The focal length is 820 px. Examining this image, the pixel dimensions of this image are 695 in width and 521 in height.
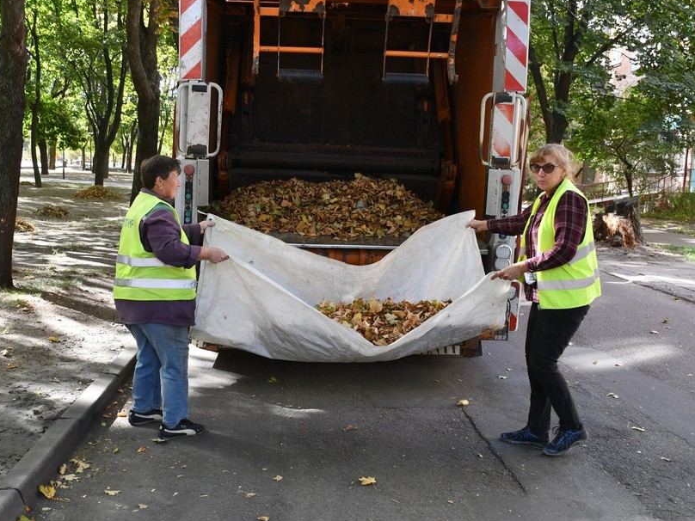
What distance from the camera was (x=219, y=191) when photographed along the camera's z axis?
23.3ft

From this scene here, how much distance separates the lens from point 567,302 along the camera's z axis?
453cm

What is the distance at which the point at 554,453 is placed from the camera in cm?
467

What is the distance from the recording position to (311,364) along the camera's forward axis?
21.9 ft

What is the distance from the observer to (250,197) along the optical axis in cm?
688

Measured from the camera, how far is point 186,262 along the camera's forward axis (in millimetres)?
4469

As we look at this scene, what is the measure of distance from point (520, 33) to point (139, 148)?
27.1 ft

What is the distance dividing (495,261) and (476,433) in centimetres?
134

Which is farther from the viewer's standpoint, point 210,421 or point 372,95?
point 372,95

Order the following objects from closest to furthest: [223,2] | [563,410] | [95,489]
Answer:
[95,489], [563,410], [223,2]

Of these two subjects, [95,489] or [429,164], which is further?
[429,164]

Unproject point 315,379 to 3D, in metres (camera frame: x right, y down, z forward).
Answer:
(-0.25, 0.90, 6.16)

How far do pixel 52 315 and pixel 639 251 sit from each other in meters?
11.8

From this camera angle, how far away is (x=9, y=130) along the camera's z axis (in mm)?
7831

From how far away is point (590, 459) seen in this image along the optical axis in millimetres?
4665

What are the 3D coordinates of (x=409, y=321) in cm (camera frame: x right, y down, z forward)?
(41, 41, 543)

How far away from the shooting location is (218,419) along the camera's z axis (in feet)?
16.7

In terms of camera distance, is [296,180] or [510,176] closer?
[510,176]

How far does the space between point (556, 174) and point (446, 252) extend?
1.33m

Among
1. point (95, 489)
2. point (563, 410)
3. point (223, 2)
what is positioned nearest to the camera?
point (95, 489)

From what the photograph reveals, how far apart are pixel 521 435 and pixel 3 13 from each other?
6.23 metres

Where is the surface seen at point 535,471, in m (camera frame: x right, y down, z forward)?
(1.00, 1.13, 4.43)

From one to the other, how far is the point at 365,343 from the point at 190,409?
4.07 ft
